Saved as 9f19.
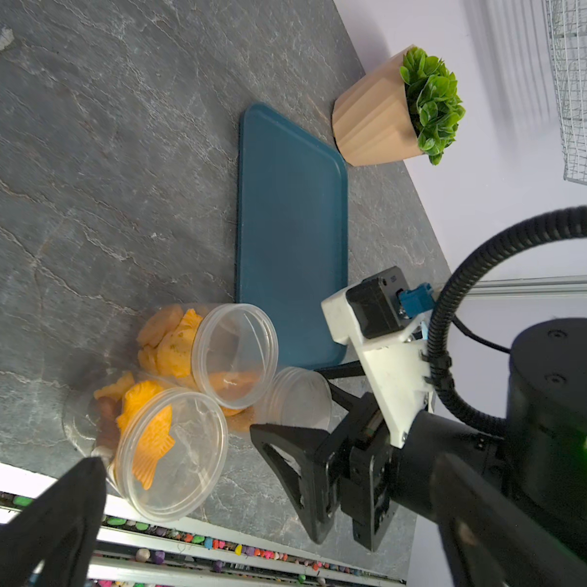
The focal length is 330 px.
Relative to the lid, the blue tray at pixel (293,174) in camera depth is farther.
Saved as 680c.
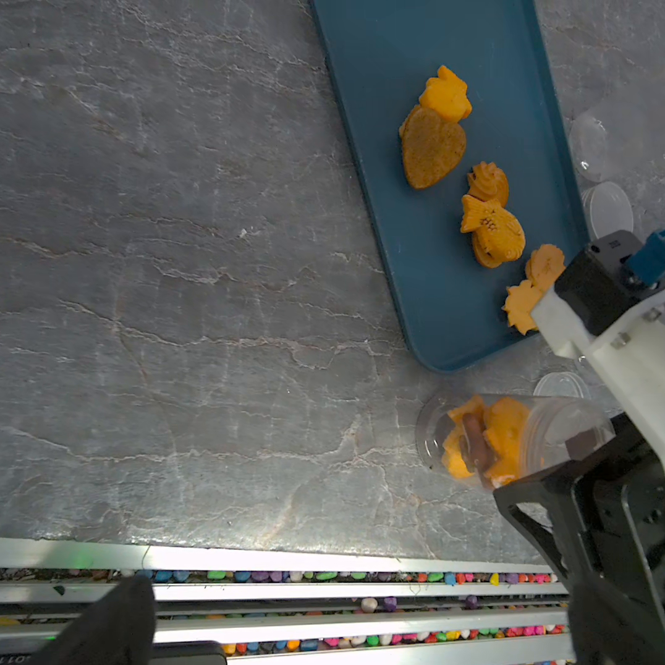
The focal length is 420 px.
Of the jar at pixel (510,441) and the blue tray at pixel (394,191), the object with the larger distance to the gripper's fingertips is the blue tray.
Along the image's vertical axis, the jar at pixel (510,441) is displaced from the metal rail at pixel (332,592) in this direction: up.
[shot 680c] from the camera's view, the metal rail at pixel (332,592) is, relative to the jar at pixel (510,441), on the left.
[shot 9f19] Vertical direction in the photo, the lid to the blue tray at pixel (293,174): up.
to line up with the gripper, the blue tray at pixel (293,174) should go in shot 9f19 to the left.
